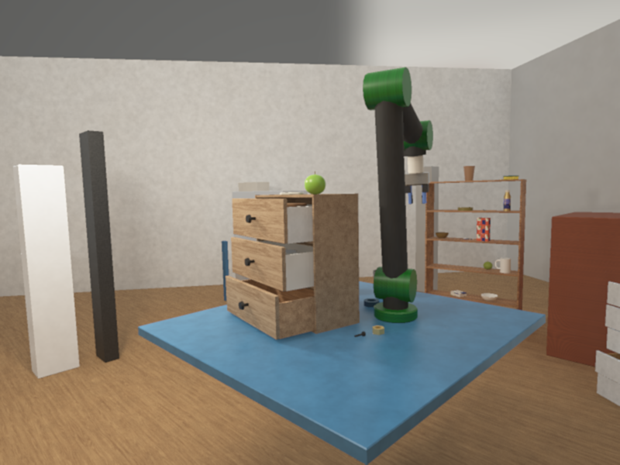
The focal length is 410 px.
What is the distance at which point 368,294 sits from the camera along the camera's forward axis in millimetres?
1662

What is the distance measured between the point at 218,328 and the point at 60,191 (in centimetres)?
173.1

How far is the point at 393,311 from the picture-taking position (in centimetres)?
130.5

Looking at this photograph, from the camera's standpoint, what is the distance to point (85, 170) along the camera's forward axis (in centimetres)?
253.6

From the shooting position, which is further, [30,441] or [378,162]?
[30,441]

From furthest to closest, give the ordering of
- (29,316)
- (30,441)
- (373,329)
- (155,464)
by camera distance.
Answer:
(29,316) > (30,441) > (155,464) > (373,329)

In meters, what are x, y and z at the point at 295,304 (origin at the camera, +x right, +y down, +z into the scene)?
(-0.041, 0.209, 1.179)

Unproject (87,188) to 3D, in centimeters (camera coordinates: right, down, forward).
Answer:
(-137.9, -27.2, 253.5)

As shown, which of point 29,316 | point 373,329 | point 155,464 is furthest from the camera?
point 29,316

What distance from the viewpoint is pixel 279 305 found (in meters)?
1.148

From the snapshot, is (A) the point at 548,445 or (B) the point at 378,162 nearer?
(B) the point at 378,162

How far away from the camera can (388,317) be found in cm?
129.6

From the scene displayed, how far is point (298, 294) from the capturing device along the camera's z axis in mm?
1358

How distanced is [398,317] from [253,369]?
0.519 meters

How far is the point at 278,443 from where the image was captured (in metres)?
1.732

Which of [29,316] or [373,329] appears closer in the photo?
[373,329]

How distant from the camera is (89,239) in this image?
2.599 metres

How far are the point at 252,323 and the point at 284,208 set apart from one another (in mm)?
395

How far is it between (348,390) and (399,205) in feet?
1.960

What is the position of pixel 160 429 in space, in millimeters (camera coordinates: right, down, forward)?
(-680, 895, 1853)

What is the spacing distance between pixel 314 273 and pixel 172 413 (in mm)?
1293

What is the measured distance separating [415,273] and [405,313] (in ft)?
0.452

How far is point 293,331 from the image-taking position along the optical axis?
3.874 feet
